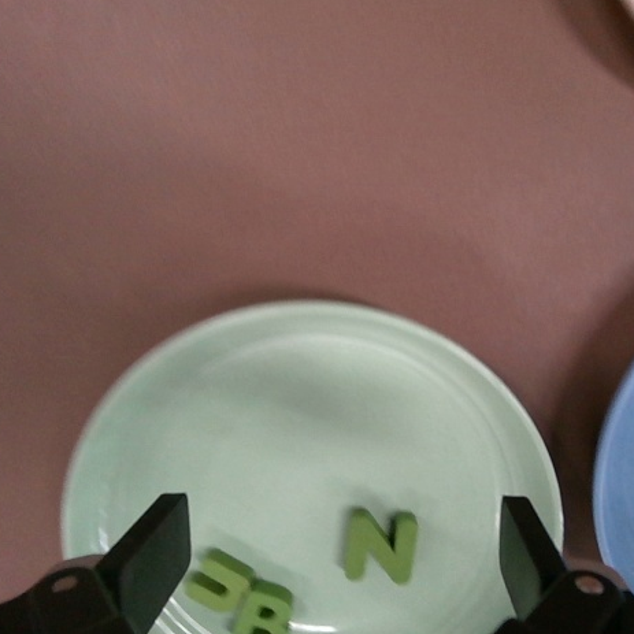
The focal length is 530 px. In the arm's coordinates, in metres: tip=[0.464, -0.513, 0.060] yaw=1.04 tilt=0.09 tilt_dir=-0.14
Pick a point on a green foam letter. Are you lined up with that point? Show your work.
Green foam letter: pixel (223, 579)
Going straight down, the gripper lands at: (349, 445)
Error right in the image ≈ -0.057 m
Error up in the image ≈ -0.059 m
Image right, in the arm's axes = (cos(yaw), sin(yaw)) = (cos(1.04), sin(1.04)) = (0.506, 0.862)
Image up, in the arm's axes = (-sin(yaw), cos(yaw)) = (-0.862, 0.506)
Move = error right × image right + error up × image up = -0.057 × (0.506, 0.862) + (-0.059) × (-0.862, 0.506) = (0.022, -0.079) m
Goal = tip + move = (0.464, -0.513) + (0.022, -0.079) = (0.486, -0.592) m
Length of the move = √(0.022² + (-0.079)²) = 0.082 m
Lined up (within 0.02 m)? 0.082 ≥ 0.02, so no
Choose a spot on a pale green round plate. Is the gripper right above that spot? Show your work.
Pale green round plate: pixel (293, 414)
Going straight down, the gripper lands at: (349, 445)
Error right in the image ≈ -0.022 m
Error up in the image ≈ 0.015 m
Image right, in the arm's axes = (cos(yaw), sin(yaw)) = (cos(1.04), sin(1.04)) = (0.506, 0.862)
Image up, in the arm's axes = (-sin(yaw), cos(yaw)) = (-0.862, 0.506)
Move = error right × image right + error up × image up = -0.022 × (0.506, 0.862) + 0.015 × (-0.862, 0.506) = (-0.024, -0.011) m
Goal = tip + move = (0.464, -0.513) + (-0.024, -0.011) = (0.440, -0.524) m
Length of the move = √((-0.024)² + (-0.011)²) = 0.026 m
Lined up (within 0.02 m)? 0.026 ≥ 0.02, so no
